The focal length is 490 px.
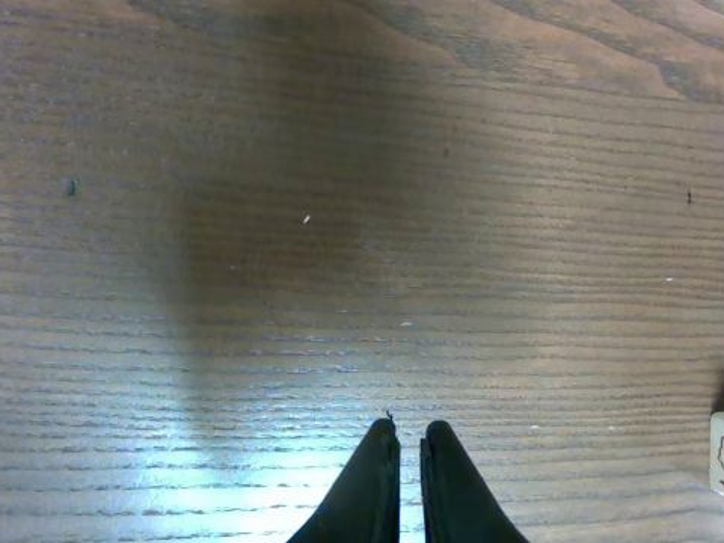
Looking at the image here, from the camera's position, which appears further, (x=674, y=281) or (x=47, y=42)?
(x=674, y=281)

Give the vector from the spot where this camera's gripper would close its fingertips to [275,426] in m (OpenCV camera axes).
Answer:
(-0.034, 0.012, 0.053)

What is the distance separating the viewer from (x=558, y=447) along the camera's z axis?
164 mm

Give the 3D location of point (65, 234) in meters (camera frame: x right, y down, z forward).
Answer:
(-0.078, -0.010, 0.138)

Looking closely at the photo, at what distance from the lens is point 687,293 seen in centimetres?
17.1

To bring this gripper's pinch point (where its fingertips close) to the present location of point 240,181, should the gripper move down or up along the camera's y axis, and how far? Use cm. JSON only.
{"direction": "up", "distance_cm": 6.0}

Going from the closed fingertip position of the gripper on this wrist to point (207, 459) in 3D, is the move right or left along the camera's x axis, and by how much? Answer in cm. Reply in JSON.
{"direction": "left", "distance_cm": 5.3}

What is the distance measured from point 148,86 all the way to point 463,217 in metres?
0.099

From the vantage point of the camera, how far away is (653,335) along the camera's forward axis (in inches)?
6.65

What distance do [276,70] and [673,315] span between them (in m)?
0.161

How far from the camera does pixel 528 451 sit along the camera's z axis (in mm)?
162

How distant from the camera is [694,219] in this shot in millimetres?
171

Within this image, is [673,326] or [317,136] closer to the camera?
[317,136]

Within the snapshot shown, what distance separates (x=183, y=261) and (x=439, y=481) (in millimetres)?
102

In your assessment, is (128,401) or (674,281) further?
(674,281)

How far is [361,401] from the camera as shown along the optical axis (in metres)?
0.152

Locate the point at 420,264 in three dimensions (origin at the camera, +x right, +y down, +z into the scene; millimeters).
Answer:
(19, -2, 154)

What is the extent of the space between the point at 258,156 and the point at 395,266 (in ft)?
0.170

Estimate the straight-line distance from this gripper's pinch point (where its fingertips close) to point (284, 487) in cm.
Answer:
7.0

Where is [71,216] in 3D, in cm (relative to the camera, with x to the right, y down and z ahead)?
(-7.7, -1.5, 13.8)

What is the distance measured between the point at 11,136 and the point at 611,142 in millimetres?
181

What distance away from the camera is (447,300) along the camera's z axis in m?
0.156

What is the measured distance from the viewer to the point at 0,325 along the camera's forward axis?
0.448ft

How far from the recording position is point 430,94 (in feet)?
0.503
